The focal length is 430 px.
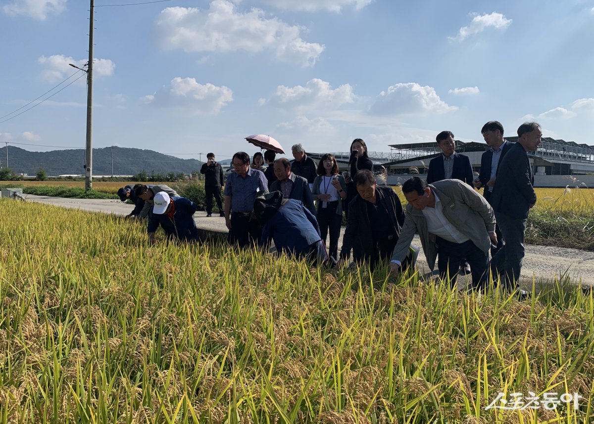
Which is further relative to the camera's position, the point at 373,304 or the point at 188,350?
the point at 373,304

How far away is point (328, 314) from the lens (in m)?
2.49

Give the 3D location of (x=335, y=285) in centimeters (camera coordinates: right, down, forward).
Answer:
(27, 51, 302)

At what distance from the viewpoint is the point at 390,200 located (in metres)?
4.07

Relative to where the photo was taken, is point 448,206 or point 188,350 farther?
point 448,206

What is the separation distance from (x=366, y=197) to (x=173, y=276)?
5.80 feet

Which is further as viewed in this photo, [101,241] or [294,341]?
[101,241]

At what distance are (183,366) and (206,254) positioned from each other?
2036mm

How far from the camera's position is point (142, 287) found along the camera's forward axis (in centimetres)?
273

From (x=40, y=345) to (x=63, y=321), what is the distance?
1.84 feet

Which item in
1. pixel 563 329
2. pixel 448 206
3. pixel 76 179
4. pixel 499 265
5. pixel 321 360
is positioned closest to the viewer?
pixel 321 360

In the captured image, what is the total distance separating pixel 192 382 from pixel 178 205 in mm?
3843

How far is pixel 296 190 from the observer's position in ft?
17.0

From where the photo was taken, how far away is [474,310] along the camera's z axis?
2.48m

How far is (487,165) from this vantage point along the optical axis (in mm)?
5191

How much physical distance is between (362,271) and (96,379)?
236cm

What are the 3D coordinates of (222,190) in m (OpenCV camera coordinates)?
(-2.04, -0.60, 11.77)

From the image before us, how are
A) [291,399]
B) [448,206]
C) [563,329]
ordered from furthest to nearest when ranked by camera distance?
1. [448,206]
2. [563,329]
3. [291,399]

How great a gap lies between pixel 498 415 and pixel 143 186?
189 inches

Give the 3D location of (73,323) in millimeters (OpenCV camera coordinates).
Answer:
(-1235, 618, 2387)

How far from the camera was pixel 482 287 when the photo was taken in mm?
3600

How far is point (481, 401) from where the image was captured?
1.65 meters

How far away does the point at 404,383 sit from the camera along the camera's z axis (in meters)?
1.65
